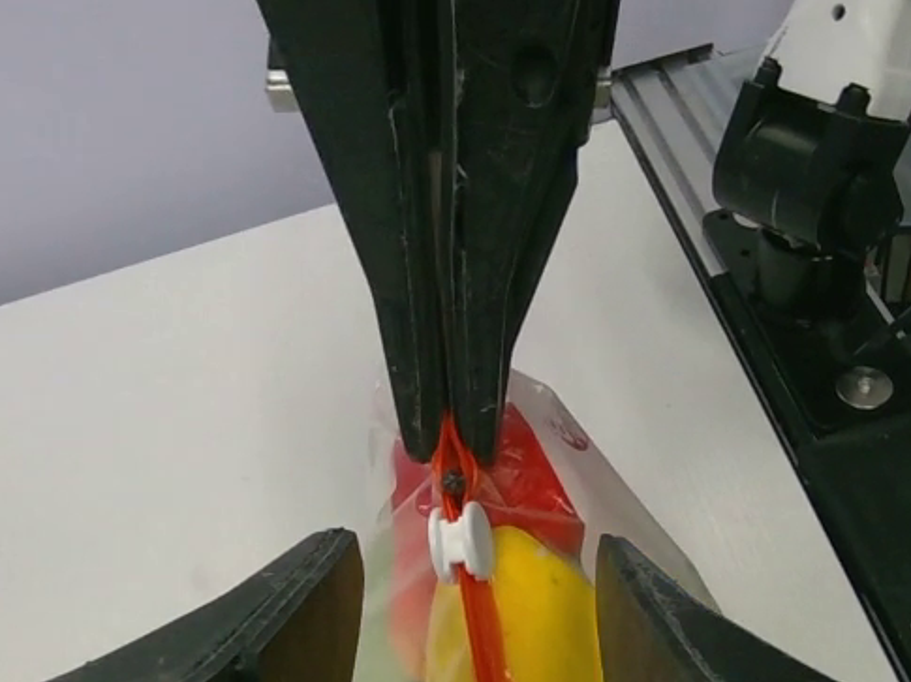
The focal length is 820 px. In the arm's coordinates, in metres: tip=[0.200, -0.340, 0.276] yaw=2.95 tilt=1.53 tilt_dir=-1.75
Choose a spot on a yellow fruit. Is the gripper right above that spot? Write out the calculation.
Yellow fruit: pixel (540, 587)
Going straight down, the gripper lands at: (488, 576)
Error right in the picture ≈ 0.009 m
Error up in the picture ≈ 0.001 m
Picture right, in the arm's axes = (cos(yaw), sin(yaw)) = (cos(2.95), sin(2.95)) = (-0.982, 0.190)
Picture up, in the arm's axes = (-sin(yaw), cos(yaw)) = (-0.190, -0.982)
Move = error right · picture right + error up · picture up = 0.009 · (-0.982, 0.190) + 0.001 · (-0.190, -0.982) = (-0.009, 0.001) m
New position = tip + move = (0.200, -0.340) + (-0.009, 0.001) = (0.191, -0.339) m
Length of the move = √((-0.009)² + 0.001²) = 0.009 m
Lined up (within 0.02 m)? 0.009 < 0.02, so yes
